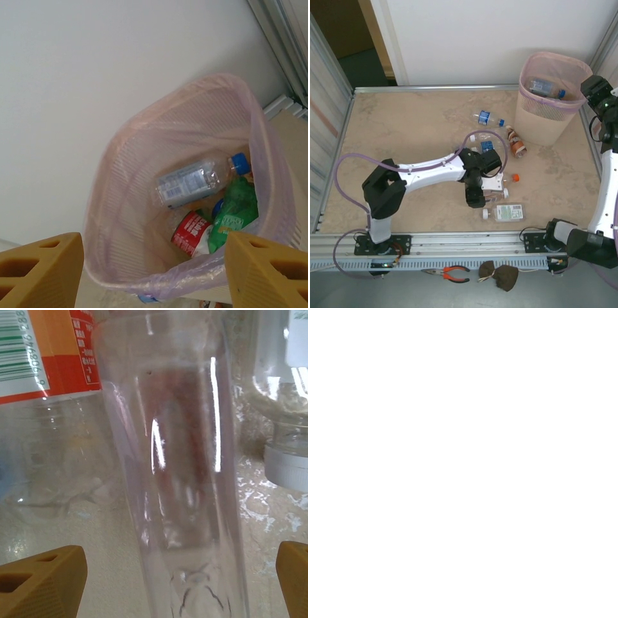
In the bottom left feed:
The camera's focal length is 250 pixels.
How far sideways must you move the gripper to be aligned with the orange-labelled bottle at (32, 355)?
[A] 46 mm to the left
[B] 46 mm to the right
A
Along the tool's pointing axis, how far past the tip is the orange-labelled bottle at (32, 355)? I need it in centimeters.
1.4 cm
